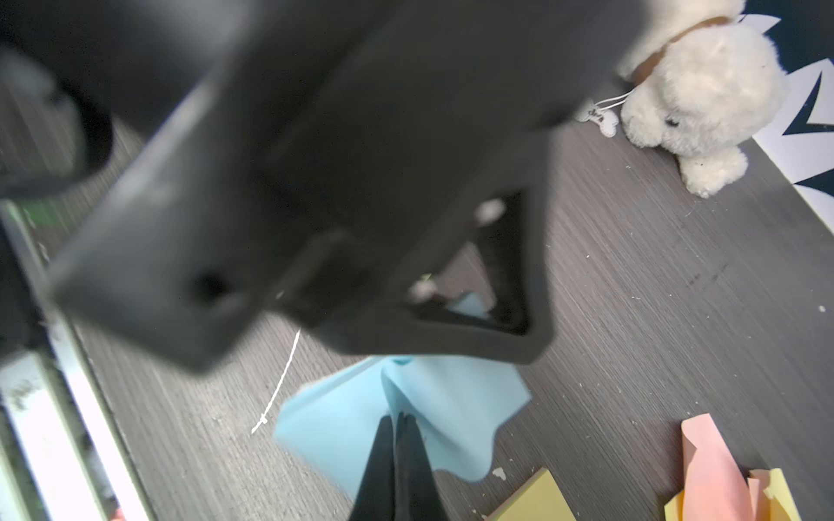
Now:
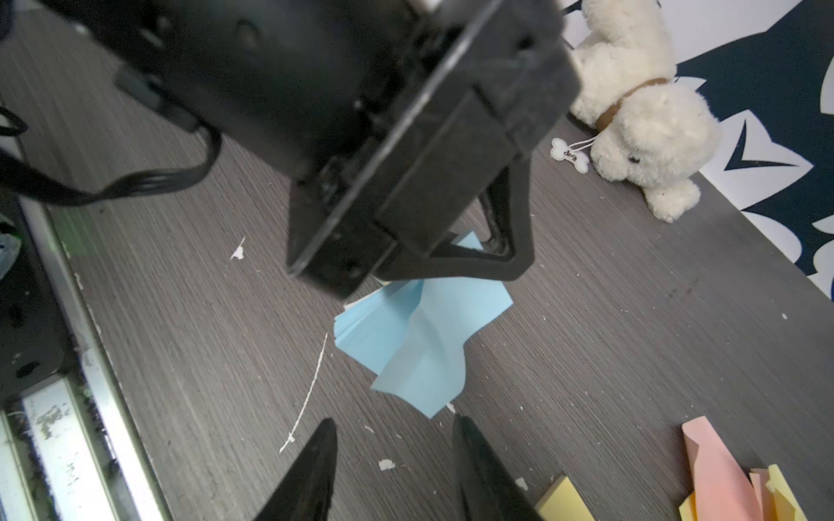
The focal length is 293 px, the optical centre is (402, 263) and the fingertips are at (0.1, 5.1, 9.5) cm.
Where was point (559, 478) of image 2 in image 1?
[540, 470]
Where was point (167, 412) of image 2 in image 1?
[137, 388]
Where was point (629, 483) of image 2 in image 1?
[614, 478]
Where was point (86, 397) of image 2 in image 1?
[58, 371]
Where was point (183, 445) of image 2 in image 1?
[154, 421]
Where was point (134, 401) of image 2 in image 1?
[105, 377]
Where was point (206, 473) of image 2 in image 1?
[177, 449]
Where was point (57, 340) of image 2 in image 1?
[21, 314]
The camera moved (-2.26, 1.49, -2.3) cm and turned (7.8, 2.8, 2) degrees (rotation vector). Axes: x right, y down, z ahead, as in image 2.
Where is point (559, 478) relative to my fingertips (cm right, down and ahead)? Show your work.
Same point in image 1: (540, 470)
Lens distortion: small
Corrected for the turn = (540, 470) rotated by (-7.8, -2.8, -2) degrees = (546, 525)
Parallax in y = 525 − 478 = 47 px
Pixels from centre = 525 − 263 = 262 px
Depth = (focal length × move down − pixels from centre × move ahead) / parallax = (293 × 1.49 − 262 × (-2.3)) / 47 = (436.57 − (-602.6)) / 47 = 1039.17 / 47 = 22.1 cm
Right of the camera ≈ 12.0 cm
Down from the camera ≈ 15.2 cm
From the fingertips = (right, down, depth) − fingertips = (12.0, 15.2, 22.1) − (0.1, 5.1, 9.5) = (11.9, 10.1, 12.6) cm
Would the fingertips close on that exact spot? no
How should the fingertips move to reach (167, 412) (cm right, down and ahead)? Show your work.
Same point in image 1: (137, 388)
Lens distortion: small
Corrected for the turn = (137, 388) rotated by (-7.8, -2.8, -2) degrees = (93, 457)
Parallax in x = 93 − 167 = -74 px
Pixels from centre = 93 − 402 = -309 px
Depth = (focal length × move right − pixels from centre × move ahead) / parallax = (293 × (-2.26) − (-309) × (-2.3)) / (-74) = (-662.18 − 710.7) / (-74) = -1372.88 / (-74) = 18.6 cm
Right of the camera ≈ -15.0 cm
Down from the camera ≈ 8.8 cm
From the fingertips = (right, down, depth) − fingertips = (-15.0, 8.8, 18.6) − (0.1, 5.1, 9.5) = (-15.1, 3.7, 9.1) cm
Would the fingertips close on that exact spot? no
